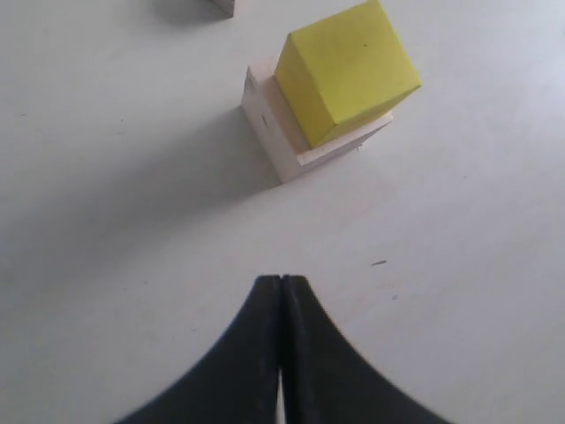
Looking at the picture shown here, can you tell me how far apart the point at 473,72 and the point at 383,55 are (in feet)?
0.696

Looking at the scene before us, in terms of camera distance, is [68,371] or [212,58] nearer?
[68,371]

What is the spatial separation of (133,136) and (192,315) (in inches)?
6.06

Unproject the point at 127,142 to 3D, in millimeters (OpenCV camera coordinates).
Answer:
(-126, -41, 360)

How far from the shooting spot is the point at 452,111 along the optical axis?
41.2 centimetres

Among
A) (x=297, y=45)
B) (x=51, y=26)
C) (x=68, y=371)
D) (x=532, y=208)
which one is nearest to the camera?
(x=297, y=45)

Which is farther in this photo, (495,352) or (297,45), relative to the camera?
(495,352)

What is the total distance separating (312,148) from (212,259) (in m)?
0.129

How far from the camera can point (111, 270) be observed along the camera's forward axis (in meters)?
0.342

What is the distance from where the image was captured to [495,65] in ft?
1.402

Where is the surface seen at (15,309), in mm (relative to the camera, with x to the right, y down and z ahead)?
(-198, 88, 328)

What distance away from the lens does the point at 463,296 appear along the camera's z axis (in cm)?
38.6

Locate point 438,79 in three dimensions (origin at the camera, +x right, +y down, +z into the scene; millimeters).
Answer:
(150, -107, 415)

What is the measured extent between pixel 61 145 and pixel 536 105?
0.434 m

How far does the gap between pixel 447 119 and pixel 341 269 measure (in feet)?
0.572

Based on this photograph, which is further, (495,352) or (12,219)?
(495,352)

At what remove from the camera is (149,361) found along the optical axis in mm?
337

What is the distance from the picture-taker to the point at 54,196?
13.56 inches

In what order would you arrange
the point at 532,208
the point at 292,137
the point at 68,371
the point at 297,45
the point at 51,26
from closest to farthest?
the point at 297,45
the point at 292,137
the point at 68,371
the point at 51,26
the point at 532,208

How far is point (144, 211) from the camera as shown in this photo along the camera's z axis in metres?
0.353

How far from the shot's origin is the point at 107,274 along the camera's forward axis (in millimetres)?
341

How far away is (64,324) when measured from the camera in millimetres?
331

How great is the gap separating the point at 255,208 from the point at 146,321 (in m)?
0.123
